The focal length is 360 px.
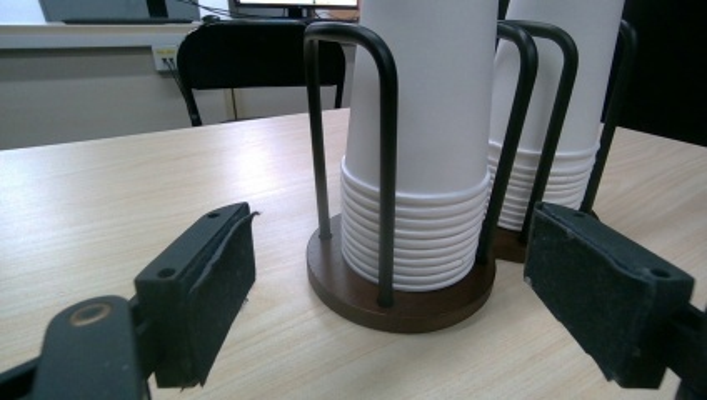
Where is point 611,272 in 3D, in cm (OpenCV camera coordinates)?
(4.9, 1.4, 6.8)

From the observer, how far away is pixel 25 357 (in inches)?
6.19

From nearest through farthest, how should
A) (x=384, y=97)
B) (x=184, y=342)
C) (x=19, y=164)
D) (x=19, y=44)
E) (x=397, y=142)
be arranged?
(x=184, y=342) → (x=384, y=97) → (x=397, y=142) → (x=19, y=164) → (x=19, y=44)

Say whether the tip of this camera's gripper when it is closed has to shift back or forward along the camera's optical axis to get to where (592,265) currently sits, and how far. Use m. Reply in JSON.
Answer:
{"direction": "back", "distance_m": 0.041}

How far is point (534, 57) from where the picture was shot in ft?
0.495

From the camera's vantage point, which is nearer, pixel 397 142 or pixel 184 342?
pixel 184 342

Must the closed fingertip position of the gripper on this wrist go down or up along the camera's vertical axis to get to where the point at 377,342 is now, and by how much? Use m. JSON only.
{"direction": "down", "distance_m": 0.058}

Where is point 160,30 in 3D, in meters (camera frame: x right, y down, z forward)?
(-0.675, -0.593, 1.255)

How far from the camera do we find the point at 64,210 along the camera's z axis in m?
0.270

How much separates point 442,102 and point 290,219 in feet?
0.511

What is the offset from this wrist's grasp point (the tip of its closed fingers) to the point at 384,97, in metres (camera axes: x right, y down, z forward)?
(0.001, -0.044, 0.014)

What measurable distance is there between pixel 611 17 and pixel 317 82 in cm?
15.3

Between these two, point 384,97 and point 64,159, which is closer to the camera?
point 384,97

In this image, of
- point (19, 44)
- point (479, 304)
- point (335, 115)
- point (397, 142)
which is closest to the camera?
point (397, 142)

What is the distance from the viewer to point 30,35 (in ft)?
3.615

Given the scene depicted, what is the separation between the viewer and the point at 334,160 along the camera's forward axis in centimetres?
37.0

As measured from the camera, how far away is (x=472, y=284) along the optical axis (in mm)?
185

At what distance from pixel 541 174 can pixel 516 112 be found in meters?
0.054

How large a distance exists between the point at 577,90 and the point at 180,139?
0.396 meters

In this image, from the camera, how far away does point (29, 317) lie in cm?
17.7

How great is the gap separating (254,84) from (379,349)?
97.7 centimetres

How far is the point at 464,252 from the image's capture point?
0.180 metres

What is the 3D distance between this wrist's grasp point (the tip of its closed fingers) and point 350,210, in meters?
0.068

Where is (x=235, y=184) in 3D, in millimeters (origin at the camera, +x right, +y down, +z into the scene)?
(-103, -14, 315)

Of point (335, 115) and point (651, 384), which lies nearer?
point (651, 384)

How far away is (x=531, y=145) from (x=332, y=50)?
2.854ft

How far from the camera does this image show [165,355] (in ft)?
0.208
